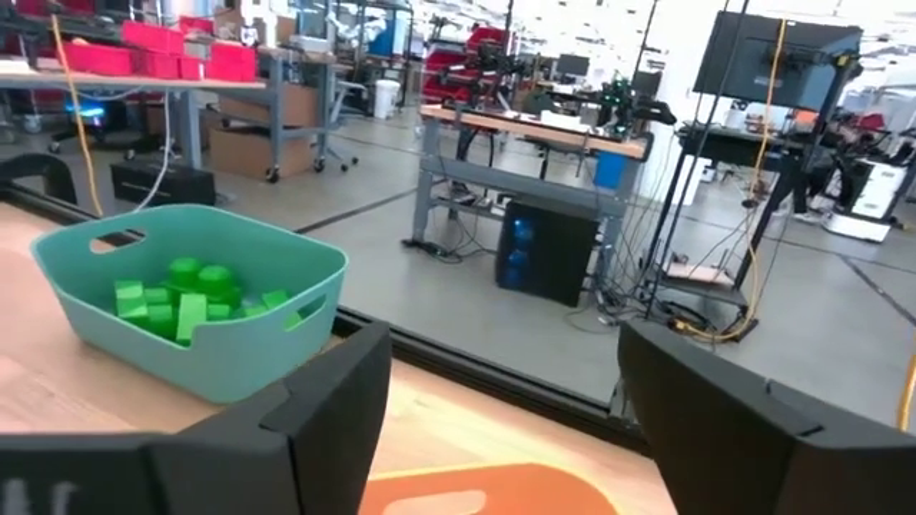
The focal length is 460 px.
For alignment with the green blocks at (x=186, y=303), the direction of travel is left.
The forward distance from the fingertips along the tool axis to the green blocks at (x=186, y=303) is twenty-two centimetres.
